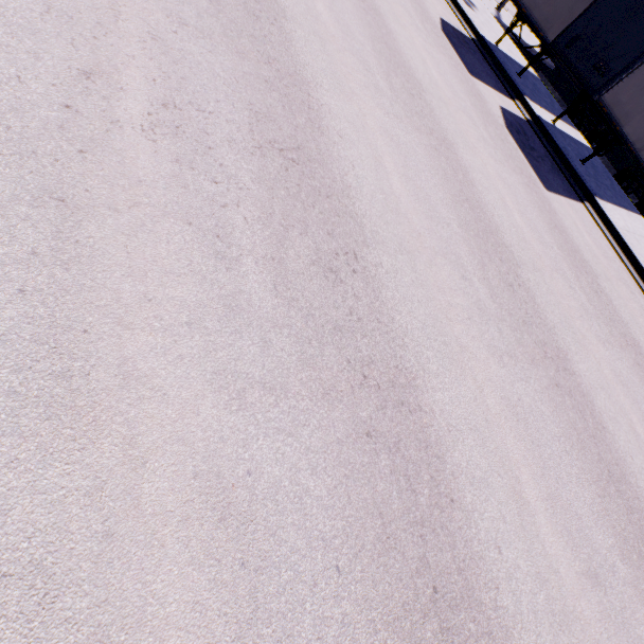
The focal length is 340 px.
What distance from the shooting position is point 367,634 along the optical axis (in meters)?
2.41

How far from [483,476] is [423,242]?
10.5 feet

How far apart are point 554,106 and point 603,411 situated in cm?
1644

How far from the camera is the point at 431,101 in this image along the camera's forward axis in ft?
26.6

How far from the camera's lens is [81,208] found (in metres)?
2.70

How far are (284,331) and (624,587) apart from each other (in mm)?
4902

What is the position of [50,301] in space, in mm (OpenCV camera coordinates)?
(-1859, -143, 2313)

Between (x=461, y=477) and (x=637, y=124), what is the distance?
1440cm

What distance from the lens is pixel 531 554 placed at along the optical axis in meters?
3.47

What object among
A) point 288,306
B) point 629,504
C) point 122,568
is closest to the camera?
point 122,568

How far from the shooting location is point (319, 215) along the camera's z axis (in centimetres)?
414

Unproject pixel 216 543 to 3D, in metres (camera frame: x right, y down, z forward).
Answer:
(-0.68, 1.42, 2.20)

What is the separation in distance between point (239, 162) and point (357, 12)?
759 centimetres

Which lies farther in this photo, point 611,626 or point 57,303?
point 611,626

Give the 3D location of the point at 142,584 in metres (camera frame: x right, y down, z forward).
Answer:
(-1.02, 1.48, 1.94)

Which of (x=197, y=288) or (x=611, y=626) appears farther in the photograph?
(x=611, y=626)

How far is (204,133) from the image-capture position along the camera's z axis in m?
3.77

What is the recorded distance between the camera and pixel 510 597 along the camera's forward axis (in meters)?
3.12

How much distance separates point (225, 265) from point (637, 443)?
23.2 ft

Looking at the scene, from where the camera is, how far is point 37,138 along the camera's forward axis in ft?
9.08

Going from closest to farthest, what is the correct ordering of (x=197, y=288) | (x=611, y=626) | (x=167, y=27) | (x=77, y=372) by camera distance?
(x=77, y=372), (x=197, y=288), (x=611, y=626), (x=167, y=27)

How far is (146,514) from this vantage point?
2.08m

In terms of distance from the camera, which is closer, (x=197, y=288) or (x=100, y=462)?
(x=100, y=462)
